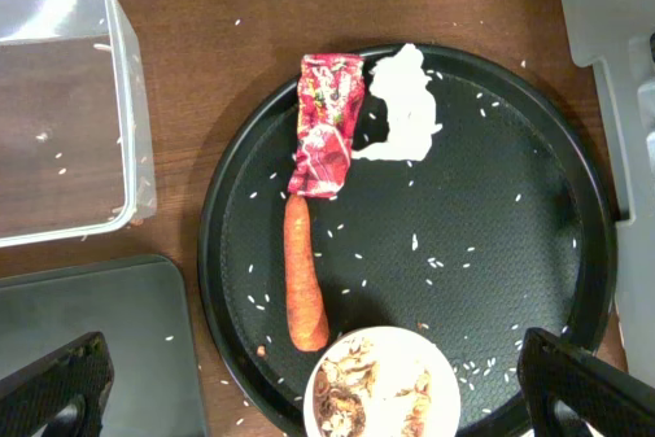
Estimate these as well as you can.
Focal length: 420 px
- would 5 inches of forward travel leave the gripper short of the red wrapper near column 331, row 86
A) No B) Yes
- B
- Work out how far the gripper fingertips are from the bowl near column 391, row 339.
A) 17 inches B) 11 inches
- B
- Along the gripper's pointing direction, how far is the fingertip plane from the round black tray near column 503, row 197?
A) 16 inches B) 11 inches
- B
- From the wrist camera view, is the round black tray on the gripper's left side?
A) Yes B) No
- B
- Align with the red wrapper: left or right?
A) left B) right
- B
